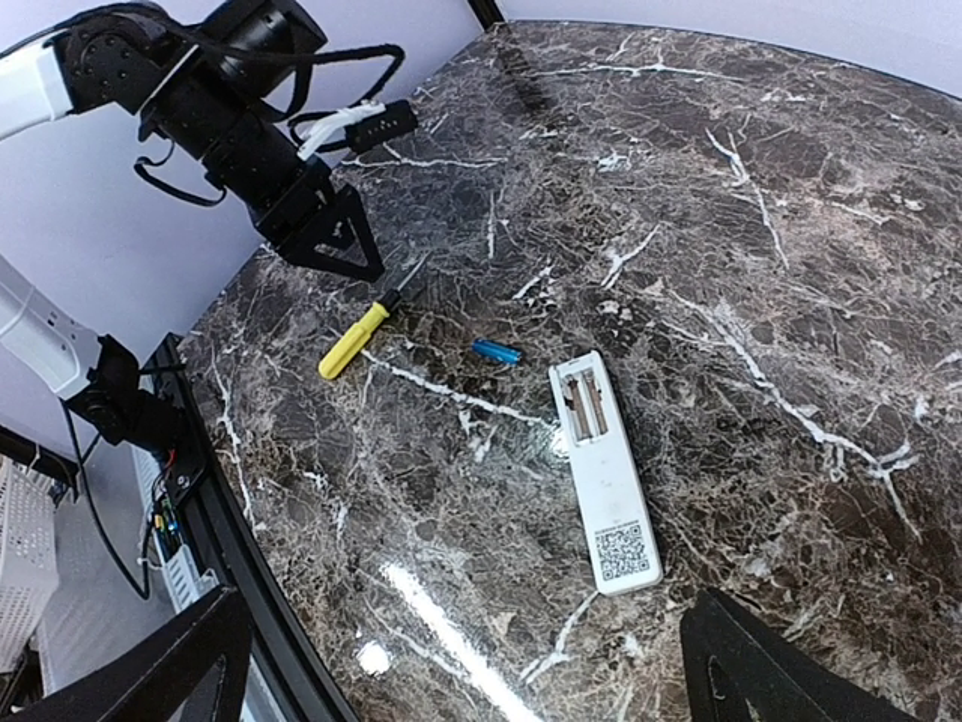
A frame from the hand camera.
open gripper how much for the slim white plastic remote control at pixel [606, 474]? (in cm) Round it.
4

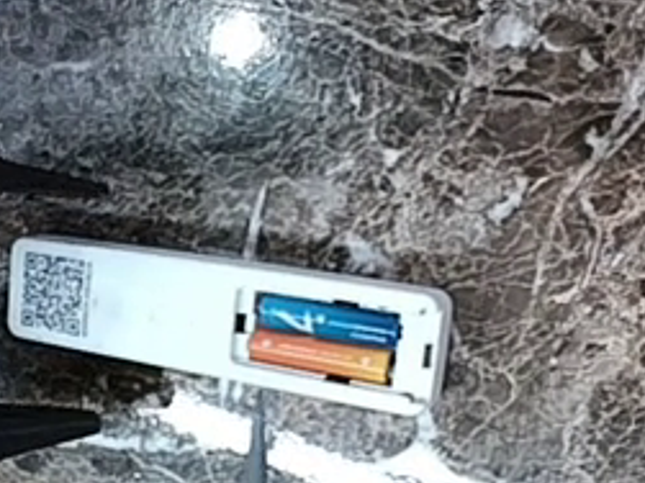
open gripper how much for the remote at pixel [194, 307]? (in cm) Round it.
4

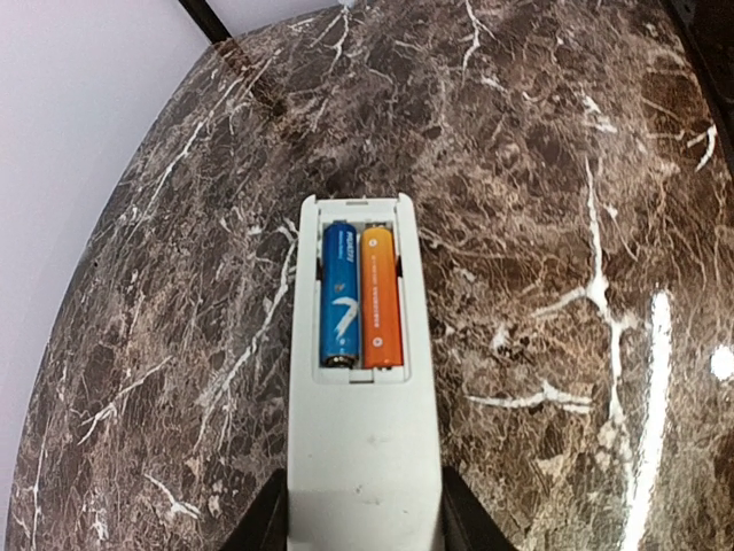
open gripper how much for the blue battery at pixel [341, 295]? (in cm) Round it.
1

